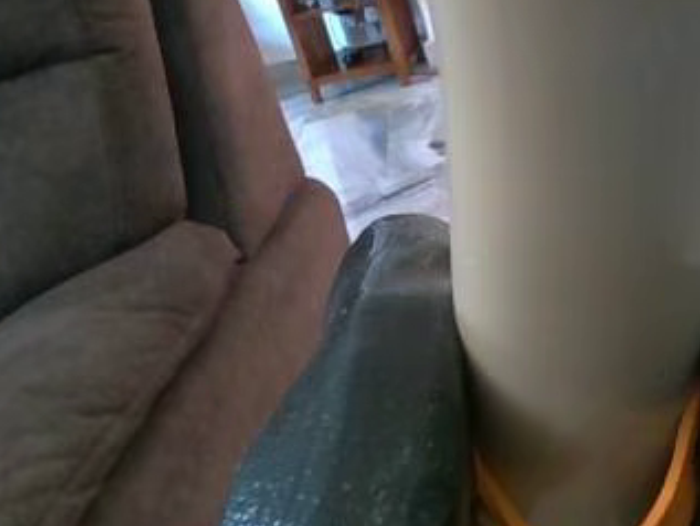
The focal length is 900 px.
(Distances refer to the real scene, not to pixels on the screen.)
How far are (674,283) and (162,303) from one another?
31.43 inches

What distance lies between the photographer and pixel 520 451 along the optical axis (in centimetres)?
7.1

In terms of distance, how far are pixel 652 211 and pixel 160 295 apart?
809 millimetres

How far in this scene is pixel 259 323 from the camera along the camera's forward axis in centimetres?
92.4

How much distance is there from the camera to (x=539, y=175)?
0.059m

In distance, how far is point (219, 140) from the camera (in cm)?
96.1

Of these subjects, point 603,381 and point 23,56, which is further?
point 23,56

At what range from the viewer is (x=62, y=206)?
2.861ft

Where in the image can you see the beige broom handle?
(595,109)

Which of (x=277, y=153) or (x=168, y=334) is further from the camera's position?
(x=277, y=153)

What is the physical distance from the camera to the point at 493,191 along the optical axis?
62 millimetres

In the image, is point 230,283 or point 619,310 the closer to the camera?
point 619,310

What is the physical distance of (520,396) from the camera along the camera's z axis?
0.068m

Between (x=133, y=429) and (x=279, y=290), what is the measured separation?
0.253 meters

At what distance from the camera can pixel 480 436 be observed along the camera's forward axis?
7.3 cm

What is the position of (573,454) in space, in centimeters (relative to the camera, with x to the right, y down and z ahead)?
(1.7, 1.5, 7.0)

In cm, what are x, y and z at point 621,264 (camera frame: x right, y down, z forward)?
(1.9, 0.0, 6.0)

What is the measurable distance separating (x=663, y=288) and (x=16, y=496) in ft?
2.102
